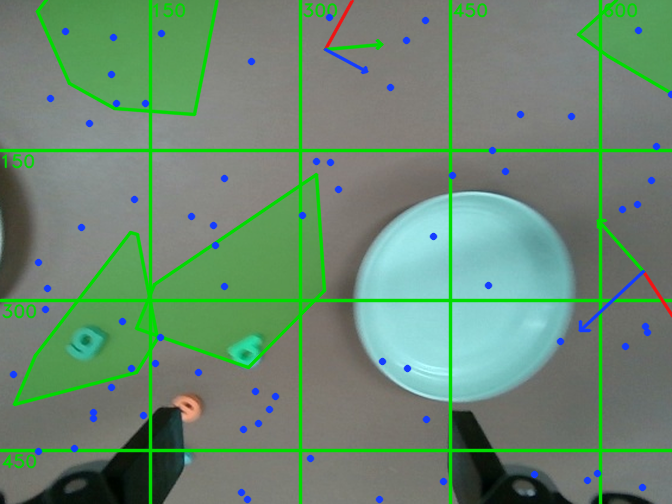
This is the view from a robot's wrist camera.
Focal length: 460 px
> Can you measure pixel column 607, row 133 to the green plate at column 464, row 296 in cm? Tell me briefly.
Best guess: 19.6 centimetres.
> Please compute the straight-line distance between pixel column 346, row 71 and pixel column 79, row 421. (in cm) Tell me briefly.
roughly 41.7 centimetres
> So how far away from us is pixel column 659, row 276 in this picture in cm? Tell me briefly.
43.6 centimetres.
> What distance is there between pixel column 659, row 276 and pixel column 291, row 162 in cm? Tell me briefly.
approx 37.0 centimetres
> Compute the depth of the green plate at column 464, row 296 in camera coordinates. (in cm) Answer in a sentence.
I'd say 43.1 centimetres.
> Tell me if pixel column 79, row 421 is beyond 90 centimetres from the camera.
Nope
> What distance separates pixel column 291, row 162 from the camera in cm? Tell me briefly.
Close to 40.7 centimetres.
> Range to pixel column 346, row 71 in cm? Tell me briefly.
Depth: 39.2 centimetres.
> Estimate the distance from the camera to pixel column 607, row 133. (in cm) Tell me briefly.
40.7 centimetres from the camera.
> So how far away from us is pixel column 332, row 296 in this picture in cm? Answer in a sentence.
It's 43.3 centimetres away.
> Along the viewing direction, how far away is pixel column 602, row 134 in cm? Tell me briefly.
40.7 centimetres from the camera.
